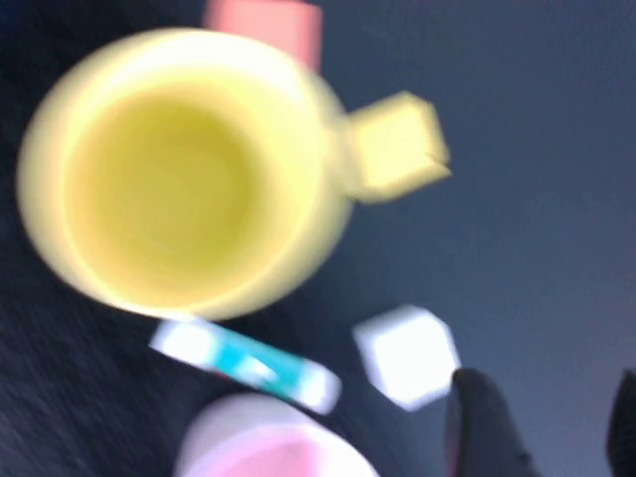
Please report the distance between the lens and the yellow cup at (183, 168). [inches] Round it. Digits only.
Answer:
10
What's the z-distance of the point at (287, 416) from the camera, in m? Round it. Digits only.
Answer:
0.25
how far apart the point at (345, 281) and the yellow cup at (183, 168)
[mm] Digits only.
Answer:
93
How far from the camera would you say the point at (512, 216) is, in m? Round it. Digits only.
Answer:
0.31
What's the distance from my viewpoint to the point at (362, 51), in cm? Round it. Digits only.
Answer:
28
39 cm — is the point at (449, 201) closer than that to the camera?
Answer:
yes
